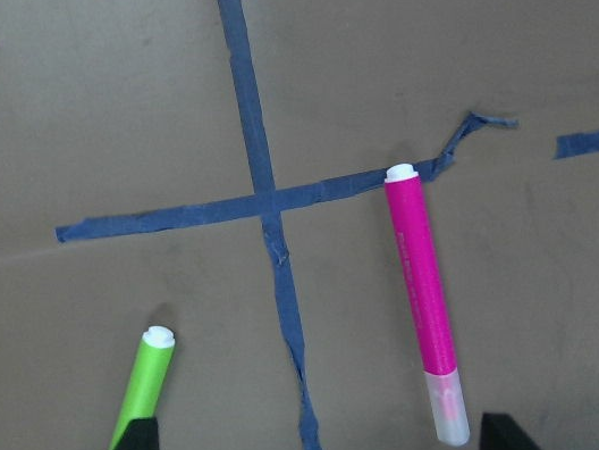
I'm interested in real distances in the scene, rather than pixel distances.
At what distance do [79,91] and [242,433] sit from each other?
0.182 m

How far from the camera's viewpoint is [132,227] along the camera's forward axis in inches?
9.71

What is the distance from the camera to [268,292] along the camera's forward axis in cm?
25.1

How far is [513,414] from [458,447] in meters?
0.031

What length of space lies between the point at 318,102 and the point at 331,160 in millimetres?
27

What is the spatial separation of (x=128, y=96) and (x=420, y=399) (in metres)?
0.201

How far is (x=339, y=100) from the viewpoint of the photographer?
0.241m

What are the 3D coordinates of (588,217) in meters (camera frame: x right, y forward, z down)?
(0.134, 0.249, -0.003)

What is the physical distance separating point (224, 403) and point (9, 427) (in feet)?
0.361

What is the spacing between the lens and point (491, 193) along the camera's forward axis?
0.247m

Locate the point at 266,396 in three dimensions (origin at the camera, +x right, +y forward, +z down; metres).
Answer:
(-0.017, 0.257, 0.084)

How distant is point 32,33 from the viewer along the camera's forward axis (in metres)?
0.236

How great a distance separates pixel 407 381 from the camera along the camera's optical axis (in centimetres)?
25.8

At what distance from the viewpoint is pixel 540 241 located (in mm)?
250

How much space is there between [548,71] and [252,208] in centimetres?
14.8

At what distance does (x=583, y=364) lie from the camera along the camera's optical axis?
0.844 ft

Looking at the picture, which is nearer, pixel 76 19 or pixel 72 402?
pixel 76 19

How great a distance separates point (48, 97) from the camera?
23.9 centimetres

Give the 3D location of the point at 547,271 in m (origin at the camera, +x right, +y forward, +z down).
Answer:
(0.117, 0.252, 0.022)
